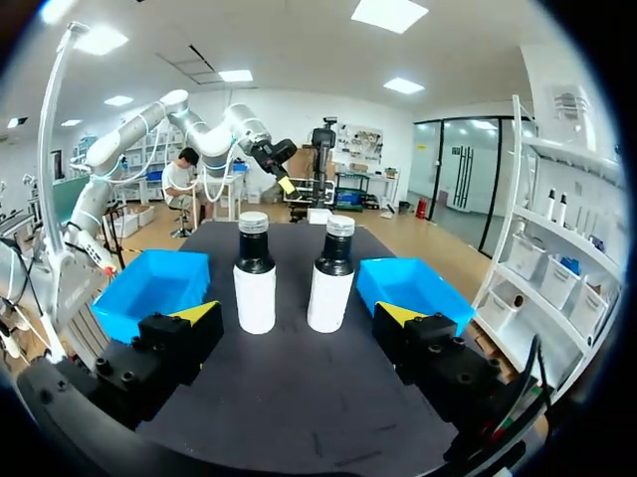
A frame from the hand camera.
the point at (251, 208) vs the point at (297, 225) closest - the point at (297, 225)
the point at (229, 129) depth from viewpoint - 55.7 centimetres
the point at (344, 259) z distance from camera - 29.5 centimetres
